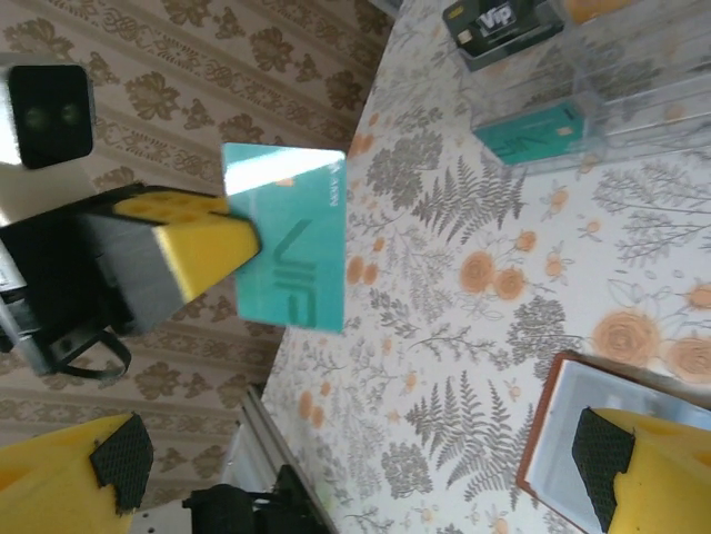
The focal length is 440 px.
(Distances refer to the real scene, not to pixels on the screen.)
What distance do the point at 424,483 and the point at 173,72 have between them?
2.036 ft

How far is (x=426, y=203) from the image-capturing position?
504 mm

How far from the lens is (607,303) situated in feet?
0.997

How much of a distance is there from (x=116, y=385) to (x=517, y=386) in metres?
0.612

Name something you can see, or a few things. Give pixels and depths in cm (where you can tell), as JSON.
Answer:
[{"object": "teal-green credit card", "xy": [291, 239], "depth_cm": 19.0}, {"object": "clear plastic tray", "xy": [622, 100]}, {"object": "black card", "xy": [500, 25], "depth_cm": 33.7}]

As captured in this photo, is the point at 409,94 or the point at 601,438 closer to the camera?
the point at 601,438

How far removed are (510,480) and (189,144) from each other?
60.2cm

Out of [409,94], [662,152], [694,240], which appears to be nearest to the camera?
[694,240]

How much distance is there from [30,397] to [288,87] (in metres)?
0.606

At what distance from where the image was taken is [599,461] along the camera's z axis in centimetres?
8.6

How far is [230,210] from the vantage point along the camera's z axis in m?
0.192

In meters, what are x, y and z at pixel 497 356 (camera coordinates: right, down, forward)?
(0.118, 0.076, 0.368)

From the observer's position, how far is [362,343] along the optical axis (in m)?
0.533

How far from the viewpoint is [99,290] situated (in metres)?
0.199

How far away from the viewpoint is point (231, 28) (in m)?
0.643

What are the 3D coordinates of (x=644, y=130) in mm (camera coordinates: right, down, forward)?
(209, -99, 313)

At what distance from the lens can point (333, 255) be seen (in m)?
0.188

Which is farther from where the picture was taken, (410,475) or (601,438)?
(410,475)
